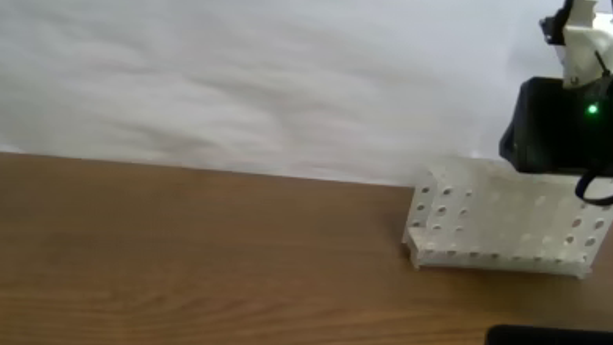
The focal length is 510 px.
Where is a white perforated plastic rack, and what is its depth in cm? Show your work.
Pixel: (496, 218)
Edge pixels: (411, 210), (610, 223)
Span in pixels = √((610 − 411)² + (223 − 210)²) = 199 px
True span ≈ 18.2 cm
Depth = focal length × true span / span in pixels = 510 × 18.2 / 199 = 46.6 cm
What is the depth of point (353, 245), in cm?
51.0
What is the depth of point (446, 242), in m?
0.477
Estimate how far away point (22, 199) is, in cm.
51.7
